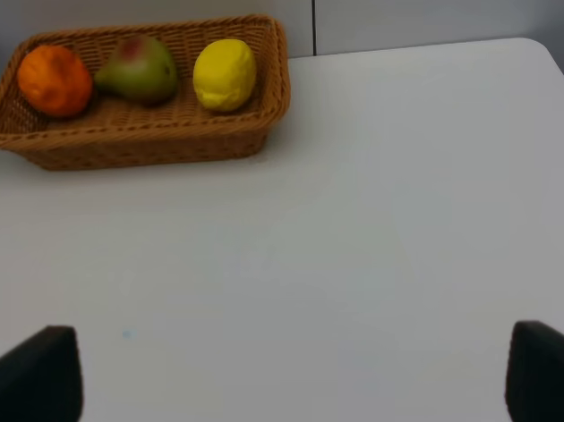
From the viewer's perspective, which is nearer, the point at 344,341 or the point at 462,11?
the point at 344,341

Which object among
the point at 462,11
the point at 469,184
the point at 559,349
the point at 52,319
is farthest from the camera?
the point at 462,11

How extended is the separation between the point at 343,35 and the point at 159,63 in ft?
0.75

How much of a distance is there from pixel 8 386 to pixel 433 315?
36.7 centimetres

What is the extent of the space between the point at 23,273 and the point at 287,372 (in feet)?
0.83

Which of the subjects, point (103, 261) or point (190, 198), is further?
point (190, 198)

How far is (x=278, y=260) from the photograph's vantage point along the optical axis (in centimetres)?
46.2

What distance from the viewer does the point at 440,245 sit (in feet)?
1.51

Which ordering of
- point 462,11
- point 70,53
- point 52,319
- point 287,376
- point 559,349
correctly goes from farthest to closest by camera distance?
point 462,11, point 70,53, point 52,319, point 287,376, point 559,349

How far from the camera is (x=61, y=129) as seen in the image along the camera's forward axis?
59.1 centimetres

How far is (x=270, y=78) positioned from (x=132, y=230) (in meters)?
0.21

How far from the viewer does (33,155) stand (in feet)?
1.71

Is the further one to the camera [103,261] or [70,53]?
[70,53]

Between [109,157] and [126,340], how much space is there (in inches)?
7.74

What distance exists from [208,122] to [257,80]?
13.7 centimetres

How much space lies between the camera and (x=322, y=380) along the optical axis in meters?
0.39

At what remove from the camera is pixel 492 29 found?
65.9cm

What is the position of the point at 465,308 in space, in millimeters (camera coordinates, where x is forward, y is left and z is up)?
(418, -141, -75)

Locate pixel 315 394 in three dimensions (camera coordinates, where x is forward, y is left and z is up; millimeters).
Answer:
(380, -24, -129)

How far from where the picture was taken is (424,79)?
2.048 feet

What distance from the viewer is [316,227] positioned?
1.591 ft

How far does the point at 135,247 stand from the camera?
485 millimetres

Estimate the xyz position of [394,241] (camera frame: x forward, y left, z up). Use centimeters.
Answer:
(46.7, -9.7, -2.7)
